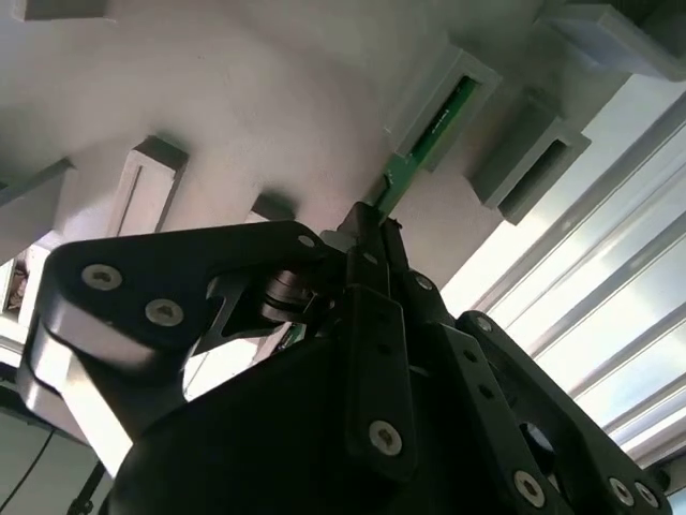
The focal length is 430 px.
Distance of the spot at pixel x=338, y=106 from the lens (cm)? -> 15.1cm.
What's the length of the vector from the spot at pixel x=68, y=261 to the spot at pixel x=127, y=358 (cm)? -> 2.1cm.
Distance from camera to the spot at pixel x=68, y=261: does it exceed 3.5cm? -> Yes.
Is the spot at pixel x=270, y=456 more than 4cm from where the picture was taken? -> Yes.
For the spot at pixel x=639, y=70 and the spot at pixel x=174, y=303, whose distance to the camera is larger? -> The spot at pixel x=639, y=70.
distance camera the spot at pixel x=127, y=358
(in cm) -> 6.9cm.
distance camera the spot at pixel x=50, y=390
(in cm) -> 7.9cm.
